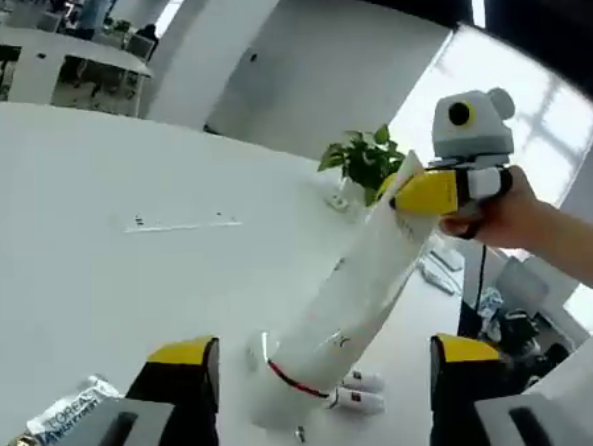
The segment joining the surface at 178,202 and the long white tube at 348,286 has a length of 0.50 m.
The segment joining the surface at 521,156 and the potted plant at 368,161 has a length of 1.81 m.
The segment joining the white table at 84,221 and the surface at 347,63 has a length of 2.84 m.
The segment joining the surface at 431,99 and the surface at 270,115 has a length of 1.78 m.
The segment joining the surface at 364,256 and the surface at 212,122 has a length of 3.83 m.
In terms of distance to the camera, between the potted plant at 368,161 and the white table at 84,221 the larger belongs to the potted plant.
